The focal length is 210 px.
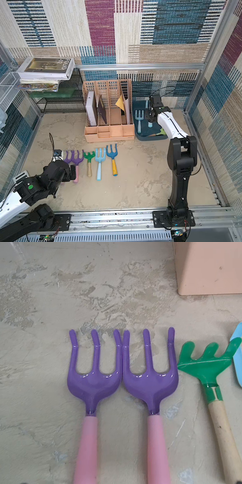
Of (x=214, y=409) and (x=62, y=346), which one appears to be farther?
(x=62, y=346)

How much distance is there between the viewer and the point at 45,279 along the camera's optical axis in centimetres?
36.7

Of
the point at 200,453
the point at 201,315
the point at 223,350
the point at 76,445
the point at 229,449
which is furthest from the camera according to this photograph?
the point at 201,315

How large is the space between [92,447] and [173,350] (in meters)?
0.155

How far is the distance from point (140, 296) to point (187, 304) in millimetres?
73

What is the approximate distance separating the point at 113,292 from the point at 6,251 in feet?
0.735

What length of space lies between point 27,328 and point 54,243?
173 mm

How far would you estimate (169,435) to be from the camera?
237mm

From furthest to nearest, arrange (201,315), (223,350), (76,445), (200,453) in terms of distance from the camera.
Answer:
1. (201,315)
2. (223,350)
3. (76,445)
4. (200,453)

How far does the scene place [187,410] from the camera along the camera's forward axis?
0.247 m

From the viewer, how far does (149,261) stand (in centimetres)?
35.9

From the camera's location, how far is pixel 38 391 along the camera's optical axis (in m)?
0.280

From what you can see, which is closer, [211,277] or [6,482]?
[6,482]

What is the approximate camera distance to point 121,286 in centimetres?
34.3

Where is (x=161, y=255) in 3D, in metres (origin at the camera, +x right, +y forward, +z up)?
(0.071, 0.360, 0.170)

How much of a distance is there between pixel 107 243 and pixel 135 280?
0.099m

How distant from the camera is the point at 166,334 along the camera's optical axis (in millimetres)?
296

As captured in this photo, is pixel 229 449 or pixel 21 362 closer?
pixel 229 449

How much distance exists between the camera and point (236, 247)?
240 mm

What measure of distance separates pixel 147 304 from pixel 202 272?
86mm

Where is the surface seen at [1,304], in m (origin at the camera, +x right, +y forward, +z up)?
(-0.189, 0.355, 0.087)

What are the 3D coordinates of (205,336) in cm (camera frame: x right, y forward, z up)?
(12.1, 28.7, 3.4)

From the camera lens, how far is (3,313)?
13.61 inches
